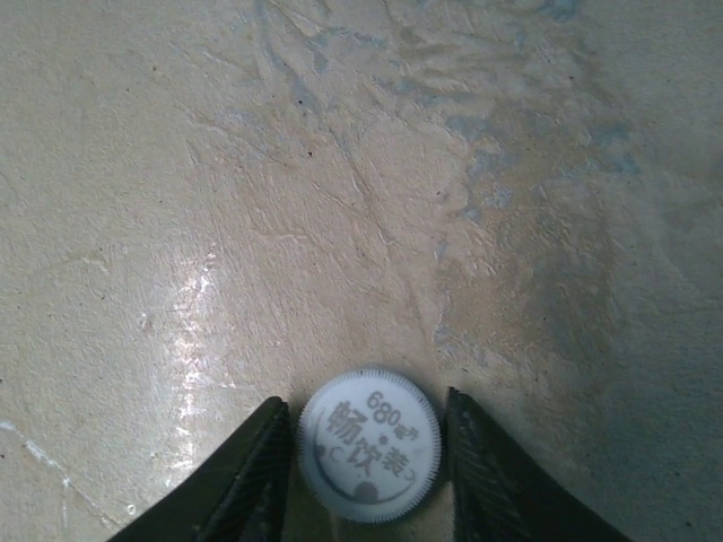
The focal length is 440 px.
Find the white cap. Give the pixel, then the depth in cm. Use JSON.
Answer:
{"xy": [368, 445], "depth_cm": 8.9}

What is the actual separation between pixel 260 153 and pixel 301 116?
0.048ft

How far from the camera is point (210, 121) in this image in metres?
0.117

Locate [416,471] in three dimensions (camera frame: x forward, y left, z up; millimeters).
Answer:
(88, -11, -40)

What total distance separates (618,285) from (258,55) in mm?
110

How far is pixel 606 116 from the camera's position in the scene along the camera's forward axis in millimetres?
114

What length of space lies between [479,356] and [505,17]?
0.306 feet

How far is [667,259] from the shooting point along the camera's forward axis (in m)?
0.105

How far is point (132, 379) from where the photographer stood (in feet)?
0.335

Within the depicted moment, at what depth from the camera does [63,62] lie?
12.3 centimetres

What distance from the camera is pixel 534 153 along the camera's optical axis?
112 mm

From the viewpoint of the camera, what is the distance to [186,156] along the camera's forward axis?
0.377 feet

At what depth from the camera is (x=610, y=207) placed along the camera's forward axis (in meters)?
0.108

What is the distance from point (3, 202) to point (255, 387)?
8.3 centimetres

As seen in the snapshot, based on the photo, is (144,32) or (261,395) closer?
(261,395)

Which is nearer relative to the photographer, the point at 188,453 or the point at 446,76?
the point at 188,453

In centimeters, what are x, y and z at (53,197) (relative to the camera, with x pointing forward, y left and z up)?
(11.4, 8.0, 1.9)
